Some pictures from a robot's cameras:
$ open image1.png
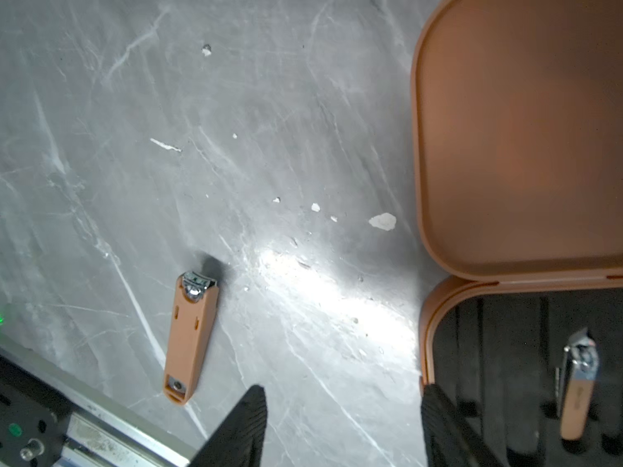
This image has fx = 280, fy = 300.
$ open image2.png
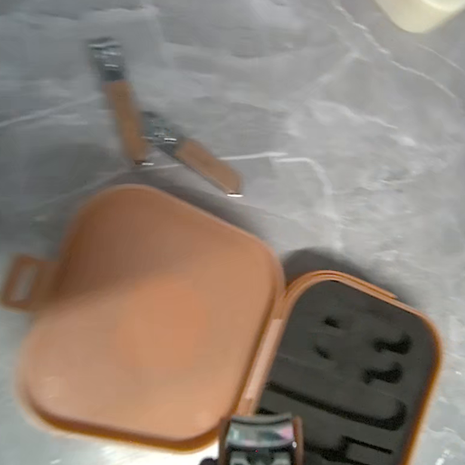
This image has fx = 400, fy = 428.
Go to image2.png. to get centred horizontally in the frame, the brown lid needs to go right.
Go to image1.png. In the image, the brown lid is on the right.
